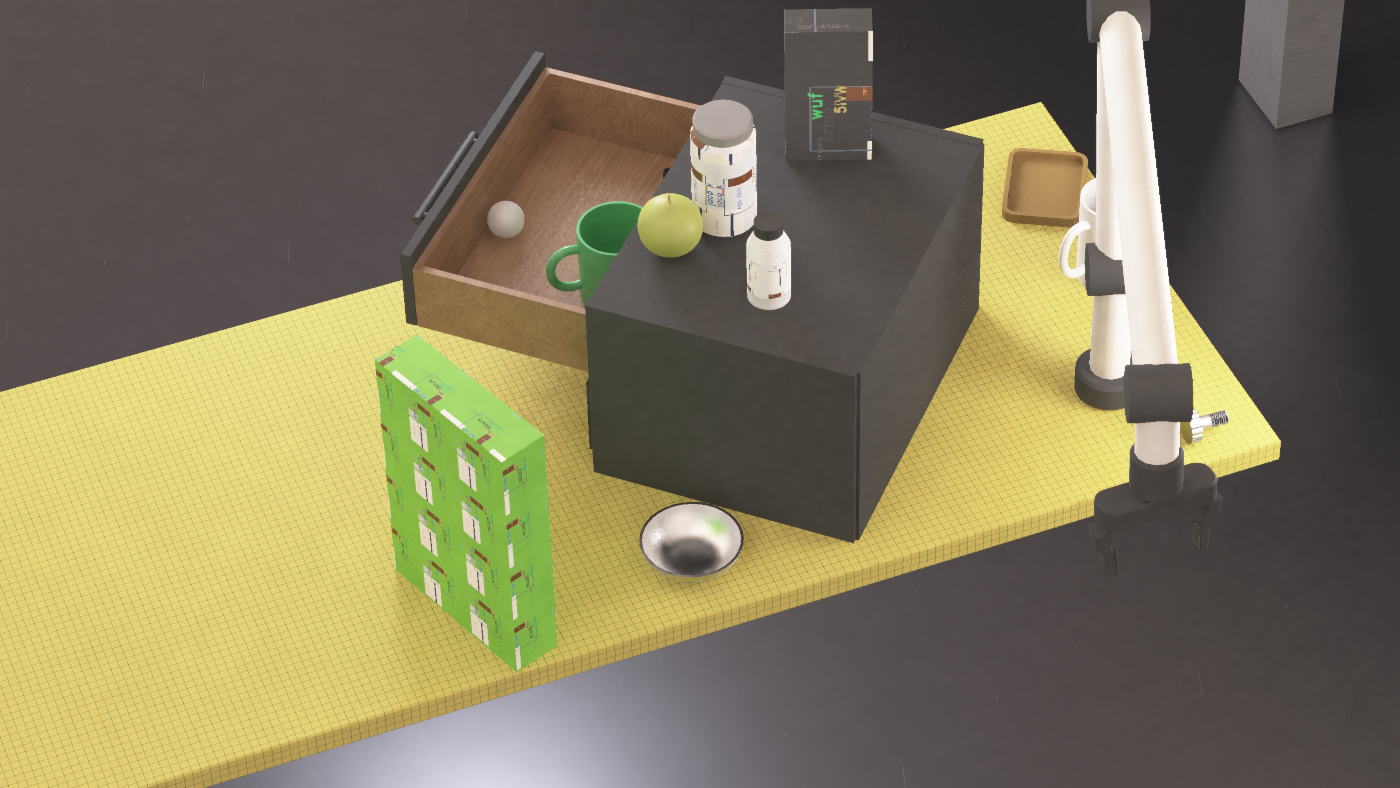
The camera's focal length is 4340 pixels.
### how far the bowl at <691, 541> from the bolt at <1202, 424>
(A) 0.55 meters
(B) 1.01 meters
(C) 1.83 meters
(A) 0.55 meters

### Estimate the camera's range to the bolt at <1202, 424>.
(A) 11.73 meters
(B) 7.30 meters
(C) 4.54 meters
(D) 2.83 meters
(C) 4.54 meters

### How far is the ball at <505, 219> from the bottle at <768, 262>?
(A) 0.39 meters
(B) 0.24 meters
(A) 0.39 meters

### I'd like to know the distance between the point at <847, 509> and the point at <480, 582>.
(A) 0.21 meters
(B) 0.40 meters
(B) 0.40 meters

### So how far away from us is the ball at <505, 219> in this picture?
(A) 4.59 meters
(B) 6.87 meters
(A) 4.59 meters

### What's the depth of the point at <847, 509> in this frame?
(A) 12.67 meters
(B) 4.43 meters
(C) 8.93 meters
(D) 6.29 meters
(B) 4.43 meters

